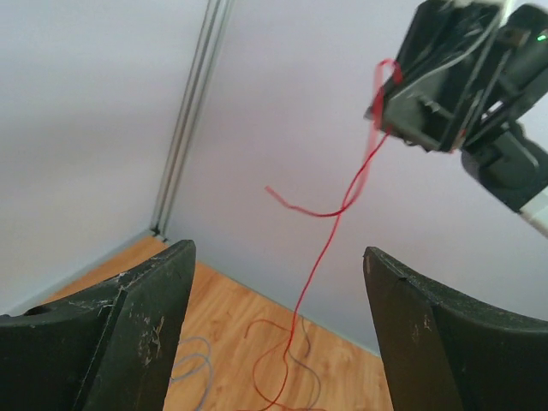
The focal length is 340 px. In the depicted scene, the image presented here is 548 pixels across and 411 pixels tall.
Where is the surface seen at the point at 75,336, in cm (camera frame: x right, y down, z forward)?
(-3.9, 2.5, 6.4)

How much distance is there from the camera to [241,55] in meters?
0.702

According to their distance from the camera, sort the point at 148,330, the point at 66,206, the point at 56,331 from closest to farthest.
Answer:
the point at 56,331 < the point at 148,330 < the point at 66,206

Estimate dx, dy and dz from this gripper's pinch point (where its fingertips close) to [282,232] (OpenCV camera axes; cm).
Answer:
(1.0, 3.9, 65.2)

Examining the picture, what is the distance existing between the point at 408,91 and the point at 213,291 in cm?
63.5

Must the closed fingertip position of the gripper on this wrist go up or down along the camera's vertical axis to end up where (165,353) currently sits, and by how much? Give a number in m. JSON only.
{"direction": "down", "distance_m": 0.031}

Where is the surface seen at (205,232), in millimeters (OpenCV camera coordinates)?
(-191, 62, 863)

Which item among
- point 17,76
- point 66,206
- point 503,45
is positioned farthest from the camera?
point 66,206

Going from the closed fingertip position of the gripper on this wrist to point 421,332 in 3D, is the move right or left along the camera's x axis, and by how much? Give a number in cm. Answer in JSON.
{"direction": "right", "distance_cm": 3.8}

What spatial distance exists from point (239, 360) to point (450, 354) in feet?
1.971

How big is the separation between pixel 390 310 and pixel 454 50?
19.5 centimetres

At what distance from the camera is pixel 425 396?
8.3 cm

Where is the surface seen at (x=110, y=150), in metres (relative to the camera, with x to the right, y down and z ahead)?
(-0.301, -0.104, 0.590)

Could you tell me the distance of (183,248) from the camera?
13.4cm

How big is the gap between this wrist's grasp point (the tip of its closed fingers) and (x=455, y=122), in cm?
17.7

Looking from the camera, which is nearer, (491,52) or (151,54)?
(491,52)

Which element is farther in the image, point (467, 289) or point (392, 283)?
point (467, 289)

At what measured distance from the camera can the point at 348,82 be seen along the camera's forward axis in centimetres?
66.0

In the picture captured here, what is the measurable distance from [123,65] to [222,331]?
19.80 inches

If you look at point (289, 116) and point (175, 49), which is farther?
point (289, 116)

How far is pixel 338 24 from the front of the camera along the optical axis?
24.90 inches

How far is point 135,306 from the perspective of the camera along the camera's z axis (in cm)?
9.0

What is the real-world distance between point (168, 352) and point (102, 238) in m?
0.658

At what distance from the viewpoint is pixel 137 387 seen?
3.61 inches

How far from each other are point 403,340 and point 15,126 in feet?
1.632

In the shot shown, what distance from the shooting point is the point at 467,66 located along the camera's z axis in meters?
0.231

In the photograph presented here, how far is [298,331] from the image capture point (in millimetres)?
728
